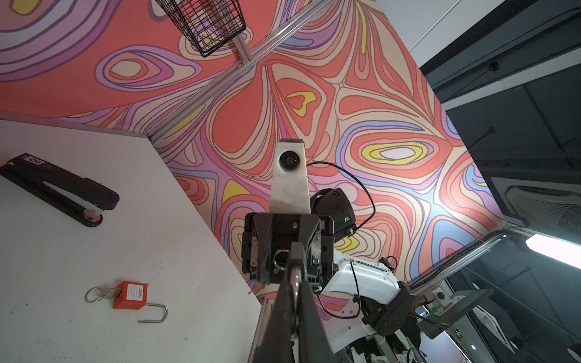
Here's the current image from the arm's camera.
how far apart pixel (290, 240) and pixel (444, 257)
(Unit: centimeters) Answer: 86.0
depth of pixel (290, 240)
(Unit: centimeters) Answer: 21.8
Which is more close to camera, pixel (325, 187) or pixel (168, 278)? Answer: pixel (168, 278)
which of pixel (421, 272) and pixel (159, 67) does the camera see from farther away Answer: pixel (421, 272)
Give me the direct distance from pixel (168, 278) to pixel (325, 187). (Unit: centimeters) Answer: 55.0
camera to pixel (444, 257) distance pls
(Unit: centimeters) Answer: 79.2
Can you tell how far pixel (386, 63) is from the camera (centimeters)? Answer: 73.7
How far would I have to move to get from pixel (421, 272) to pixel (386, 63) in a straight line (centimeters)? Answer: 75.4
